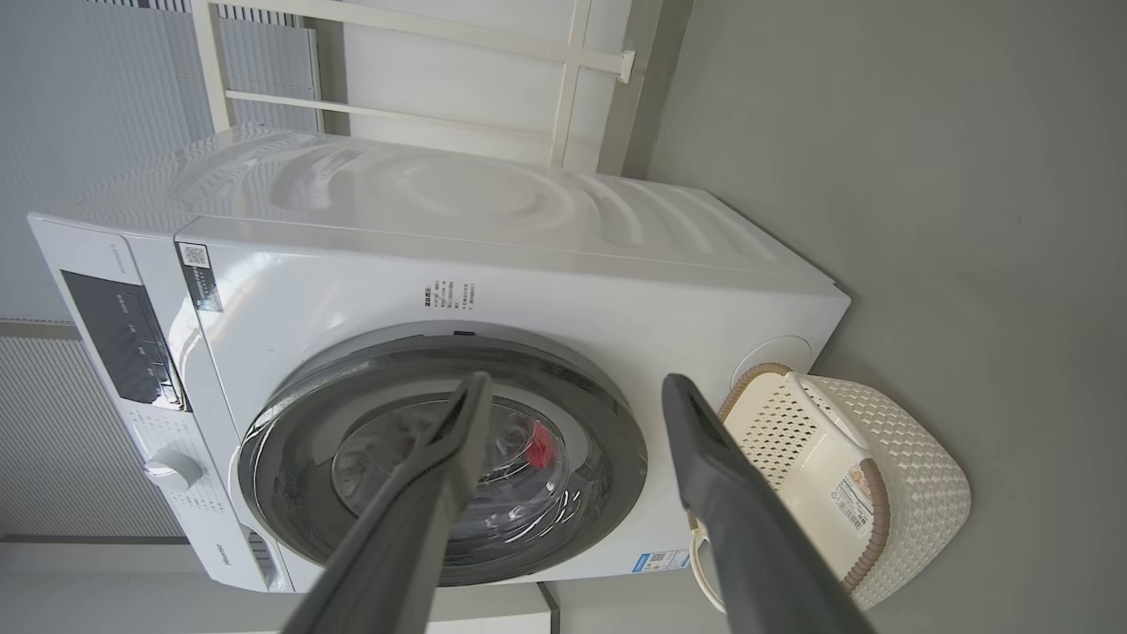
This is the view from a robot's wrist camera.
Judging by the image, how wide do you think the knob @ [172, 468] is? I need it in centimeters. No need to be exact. 5 cm
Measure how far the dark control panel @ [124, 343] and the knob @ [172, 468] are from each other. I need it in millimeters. 161 mm
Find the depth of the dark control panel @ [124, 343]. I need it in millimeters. 396 mm
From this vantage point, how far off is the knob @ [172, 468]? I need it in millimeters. 465 mm
